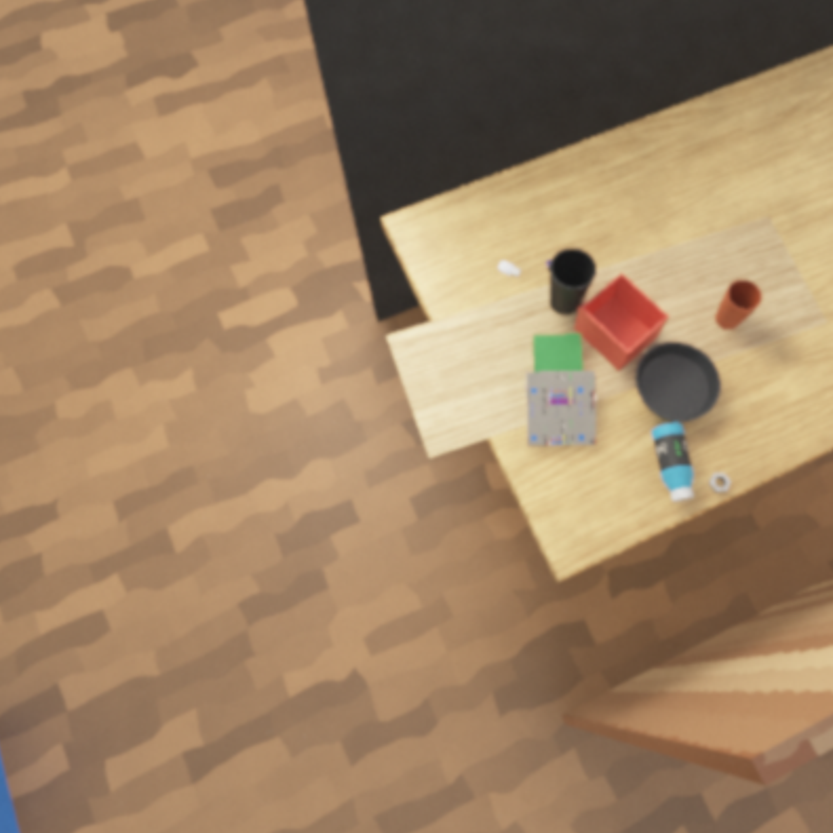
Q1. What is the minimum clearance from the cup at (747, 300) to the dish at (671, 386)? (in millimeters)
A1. 63

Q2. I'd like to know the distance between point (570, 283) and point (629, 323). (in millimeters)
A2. 112

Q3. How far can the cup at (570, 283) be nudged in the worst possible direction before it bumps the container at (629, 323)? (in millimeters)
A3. 11

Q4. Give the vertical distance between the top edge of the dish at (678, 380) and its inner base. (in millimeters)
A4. 23

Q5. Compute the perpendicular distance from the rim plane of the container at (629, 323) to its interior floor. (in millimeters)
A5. 69

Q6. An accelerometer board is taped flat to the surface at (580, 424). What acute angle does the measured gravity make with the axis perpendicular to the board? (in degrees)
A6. 18

